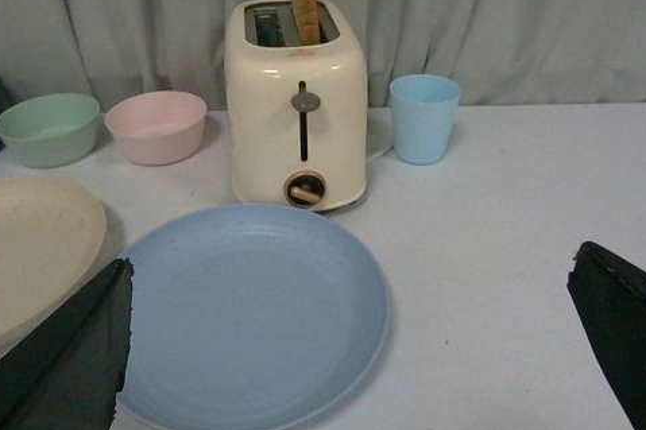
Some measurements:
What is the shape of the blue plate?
Round
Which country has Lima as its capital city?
Peru
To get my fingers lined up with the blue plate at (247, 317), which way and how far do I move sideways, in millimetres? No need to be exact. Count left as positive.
+39
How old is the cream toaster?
The age of the toaster cannot be determined from the photo.
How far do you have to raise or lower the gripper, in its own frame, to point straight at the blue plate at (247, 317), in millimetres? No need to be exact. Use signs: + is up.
-257
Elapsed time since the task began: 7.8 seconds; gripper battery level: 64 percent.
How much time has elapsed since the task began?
The elapsed time since the task began is 7.8 seconds.
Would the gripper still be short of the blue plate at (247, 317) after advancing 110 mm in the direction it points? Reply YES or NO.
YES.
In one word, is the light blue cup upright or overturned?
Upright
